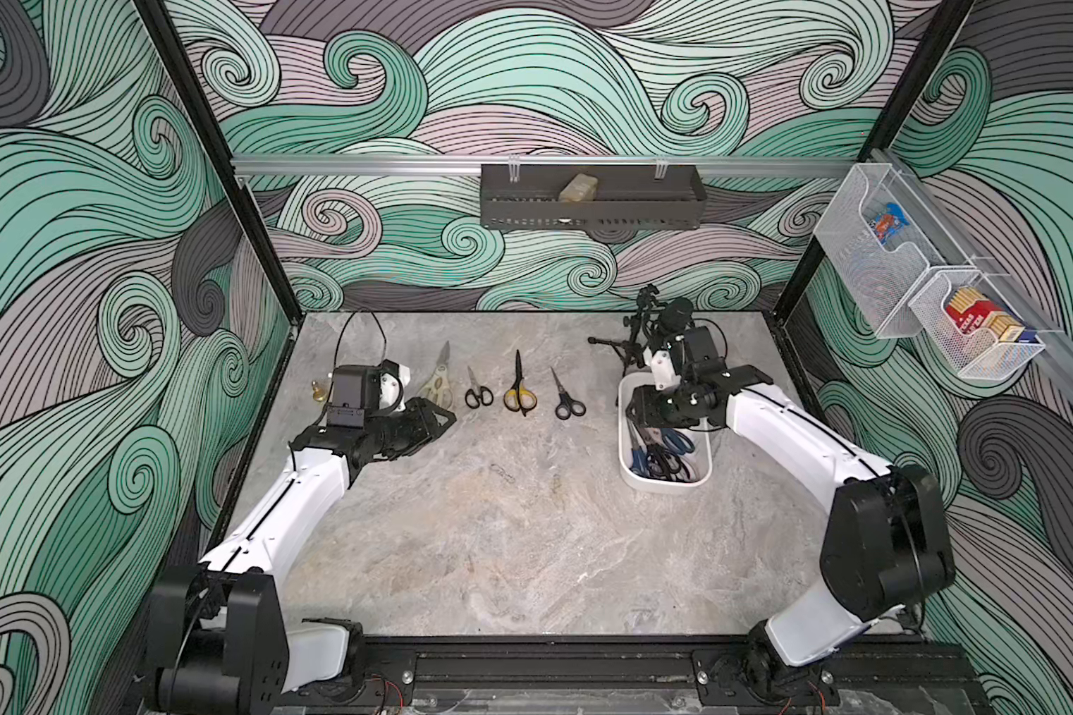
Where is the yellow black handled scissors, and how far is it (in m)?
(519, 395), 1.073 m
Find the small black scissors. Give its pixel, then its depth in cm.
(476, 396), 108.2 cm
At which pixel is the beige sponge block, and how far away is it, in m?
(581, 187), 0.927 m
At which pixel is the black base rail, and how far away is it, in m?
(873, 675), 0.762 m
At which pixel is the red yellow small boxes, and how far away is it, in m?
(971, 309), 0.675 m
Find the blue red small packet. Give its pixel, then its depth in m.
(885, 225), 0.856 m
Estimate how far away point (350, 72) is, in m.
0.860
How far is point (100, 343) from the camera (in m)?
0.692
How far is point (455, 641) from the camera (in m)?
0.796
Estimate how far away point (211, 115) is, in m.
0.901
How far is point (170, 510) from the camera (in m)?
0.833
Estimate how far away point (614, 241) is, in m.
1.132
